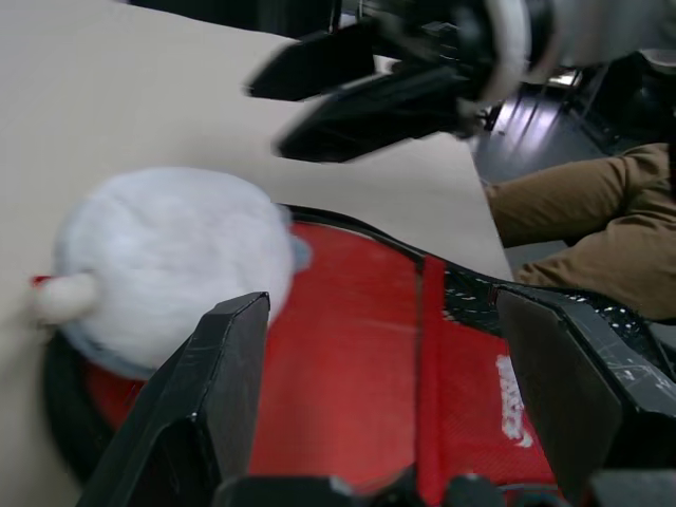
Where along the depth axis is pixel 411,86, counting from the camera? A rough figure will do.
0.15 metres
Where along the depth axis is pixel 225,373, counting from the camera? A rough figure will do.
0.07 metres
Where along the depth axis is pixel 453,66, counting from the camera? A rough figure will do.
0.15 metres
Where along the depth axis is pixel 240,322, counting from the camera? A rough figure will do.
0.08 metres
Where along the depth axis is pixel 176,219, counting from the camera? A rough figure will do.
0.14 metres
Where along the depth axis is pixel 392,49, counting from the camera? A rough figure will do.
0.19 metres
